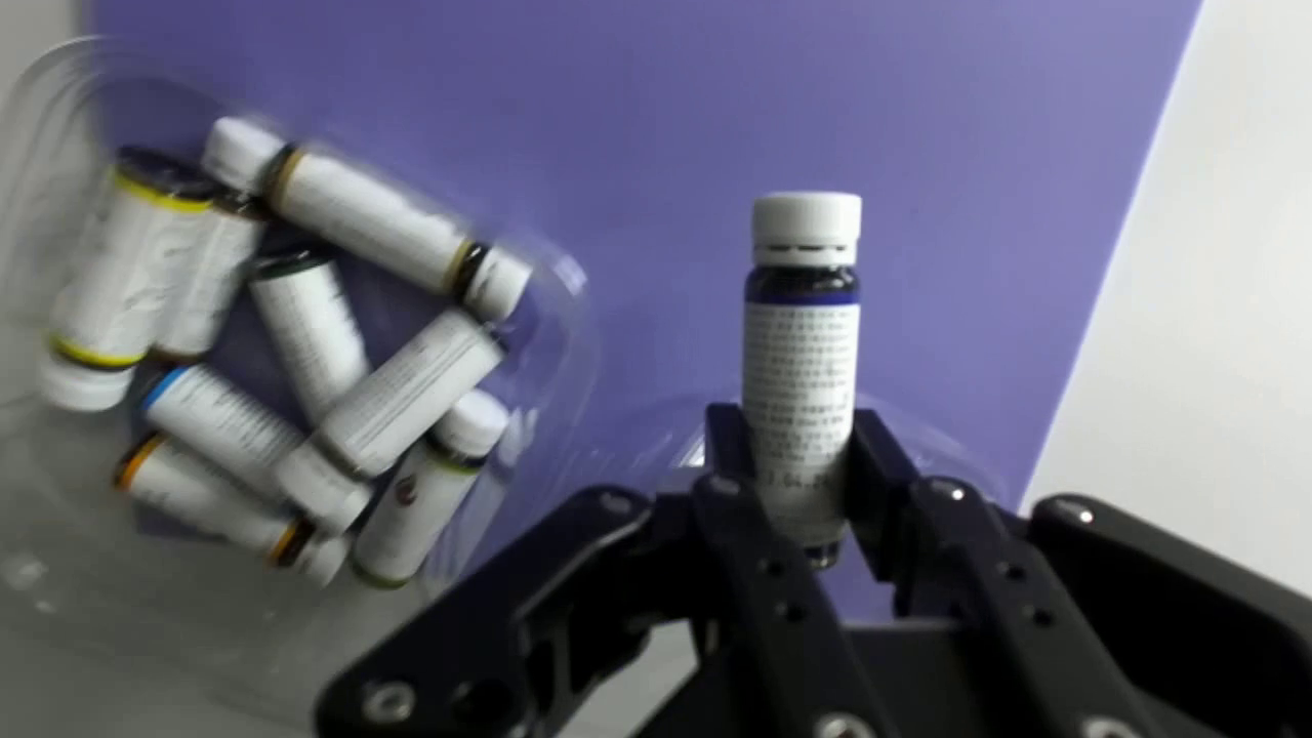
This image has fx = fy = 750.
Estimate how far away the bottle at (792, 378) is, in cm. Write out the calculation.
Real size ≈ 2.3 cm
Edges: (742, 376), (856, 381)
Size in the image = sqrt((856 - 742)^2 + (381 - 376)^2) = 114 px
Distance = focal length * real size / size in the image = 750 * 2.3 / 114 = 15.1 cm
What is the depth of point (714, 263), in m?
0.25
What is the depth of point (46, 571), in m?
0.28
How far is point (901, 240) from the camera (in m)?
0.25
